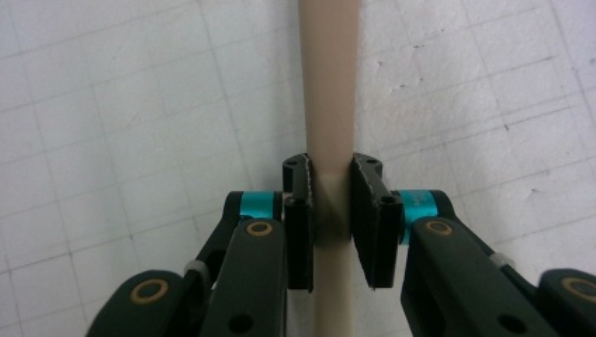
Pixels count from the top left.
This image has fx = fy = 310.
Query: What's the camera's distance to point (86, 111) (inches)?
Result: 4.5 in
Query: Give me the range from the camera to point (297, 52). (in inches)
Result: 4.5 in
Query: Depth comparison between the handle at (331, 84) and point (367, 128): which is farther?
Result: point (367, 128)
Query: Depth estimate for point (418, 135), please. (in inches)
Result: 4.4 in
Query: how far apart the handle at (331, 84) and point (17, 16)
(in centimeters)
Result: 12.7 cm
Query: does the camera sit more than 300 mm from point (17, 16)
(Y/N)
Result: N
